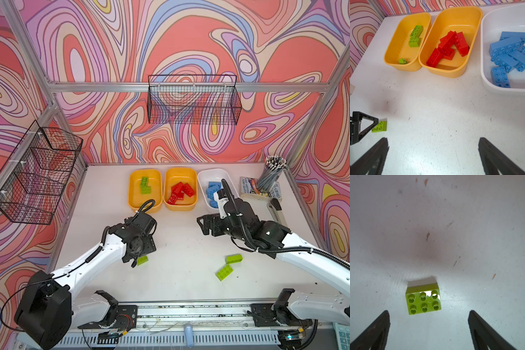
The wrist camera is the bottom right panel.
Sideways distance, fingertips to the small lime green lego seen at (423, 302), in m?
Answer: left: 0.007 m
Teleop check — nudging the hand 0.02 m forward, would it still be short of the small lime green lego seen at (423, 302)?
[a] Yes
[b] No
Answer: a
